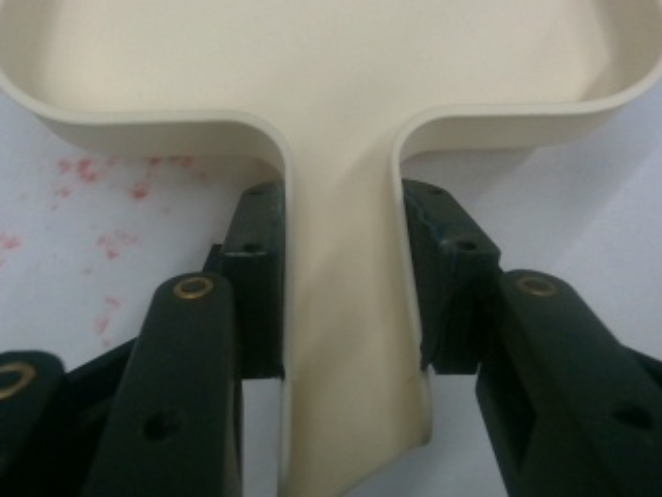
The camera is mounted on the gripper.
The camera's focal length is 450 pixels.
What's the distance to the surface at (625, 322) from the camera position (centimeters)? ~13.8 cm.
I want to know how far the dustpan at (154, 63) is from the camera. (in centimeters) ~12.0 cm.
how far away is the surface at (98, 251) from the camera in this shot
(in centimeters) ~14.2 cm.
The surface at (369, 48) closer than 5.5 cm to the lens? No.
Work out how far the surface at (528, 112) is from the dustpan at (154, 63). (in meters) ~0.095 m.
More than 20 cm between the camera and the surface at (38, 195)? No.
